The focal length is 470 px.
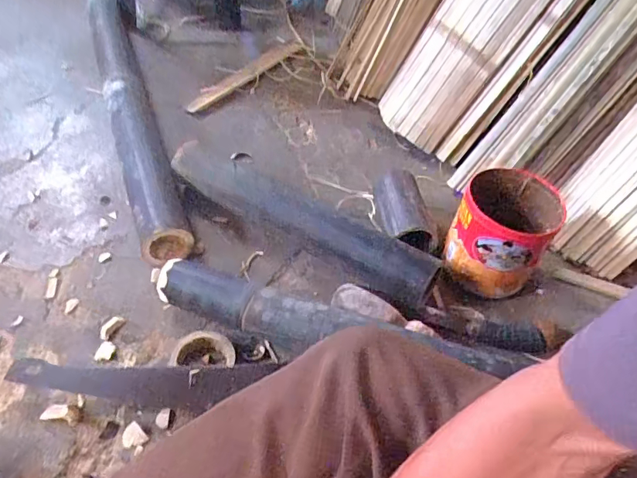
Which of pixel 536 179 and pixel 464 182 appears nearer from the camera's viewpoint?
pixel 536 179

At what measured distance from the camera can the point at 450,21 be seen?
0.880 meters

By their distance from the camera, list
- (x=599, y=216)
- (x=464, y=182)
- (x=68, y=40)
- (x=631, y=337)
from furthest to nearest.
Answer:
(x=68, y=40), (x=464, y=182), (x=599, y=216), (x=631, y=337)

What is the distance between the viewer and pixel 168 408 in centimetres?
59.6

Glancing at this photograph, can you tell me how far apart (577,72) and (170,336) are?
30.26 inches

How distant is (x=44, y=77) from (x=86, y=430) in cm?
94.3

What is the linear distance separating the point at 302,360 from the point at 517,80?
2.384 ft

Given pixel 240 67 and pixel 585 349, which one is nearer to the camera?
pixel 585 349

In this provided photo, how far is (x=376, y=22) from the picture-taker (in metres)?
0.877

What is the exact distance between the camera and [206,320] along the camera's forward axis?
0.684m

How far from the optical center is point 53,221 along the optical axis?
81.5 centimetres

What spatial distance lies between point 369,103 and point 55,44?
858 mm

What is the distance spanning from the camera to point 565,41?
788 mm

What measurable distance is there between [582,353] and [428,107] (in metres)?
0.794

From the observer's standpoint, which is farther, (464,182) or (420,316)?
(464,182)

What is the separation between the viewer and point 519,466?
27.9cm

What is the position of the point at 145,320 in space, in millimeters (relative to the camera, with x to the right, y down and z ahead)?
(-254, 120, 696)

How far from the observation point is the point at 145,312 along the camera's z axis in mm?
705

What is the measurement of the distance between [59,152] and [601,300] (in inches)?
40.14

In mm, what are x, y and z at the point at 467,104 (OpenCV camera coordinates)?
(297, -268, 944)

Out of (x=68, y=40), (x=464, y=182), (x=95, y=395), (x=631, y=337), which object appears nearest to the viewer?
(x=631, y=337)

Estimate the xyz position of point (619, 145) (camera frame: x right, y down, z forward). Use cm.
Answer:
(50.4, -15.7, 79.1)

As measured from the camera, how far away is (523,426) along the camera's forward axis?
27.3 centimetres
